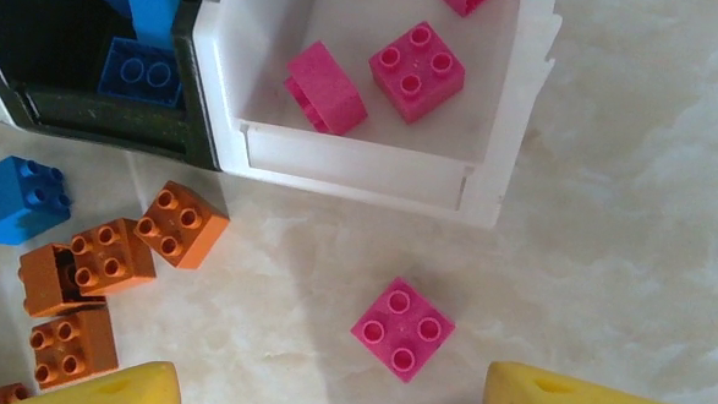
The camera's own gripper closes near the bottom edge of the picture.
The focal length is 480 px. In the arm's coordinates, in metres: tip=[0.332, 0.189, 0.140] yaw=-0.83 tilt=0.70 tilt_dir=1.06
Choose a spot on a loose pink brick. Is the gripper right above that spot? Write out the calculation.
Loose pink brick: at (403, 328)
Spot straight below the gripper: (397, 343)
Offset right in the picture ≈ 0.003 m
Offset up in the picture ≈ 0.006 m
Picture right, in the arm's axes = (cos(yaw), sin(yaw)) = (cos(-0.83), sin(-0.83)) = (0.675, -0.738)
Picture up, in the arm's axes = (-sin(yaw), cos(yaw)) = (0.738, 0.675)
Move = offset right × picture right + offset up × picture up = 0.003 × (0.675, -0.738) + 0.006 × (0.738, 0.675) = (0.006, 0.002) m
Target = tip + move = (0.332, 0.189) + (0.006, 0.002) = (0.338, 0.191) m
Length of the move = √(0.006² + 0.002²) = 0.006 m
Lined up (within 0.02 m)? 0.006 < 0.02, so yes
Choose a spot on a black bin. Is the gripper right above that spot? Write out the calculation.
Black bin: at (97, 114)
Spot straight below the gripper: (397, 343)
Offset right in the picture ≈ -0.135 m
Offset up in the picture ≈ 0.104 m
Picture right, in the arm's axes = (cos(yaw), sin(yaw)) = (cos(-0.83), sin(-0.83)) = (0.675, -0.738)
Picture up, in the arm's axes = (-sin(yaw), cos(yaw)) = (0.738, 0.675)
Move = offset right × picture right + offset up × picture up = -0.135 × (0.675, -0.738) + 0.104 × (0.738, 0.675) = (-0.014, 0.170) m
Target = tip + move = (0.332, 0.189) + (-0.014, 0.170) = (0.318, 0.359) m
Length of the move = √((-0.014)² + 0.170²) = 0.171 m
Lined up (within 0.02 m)? 0.171 ≥ 0.02, so no
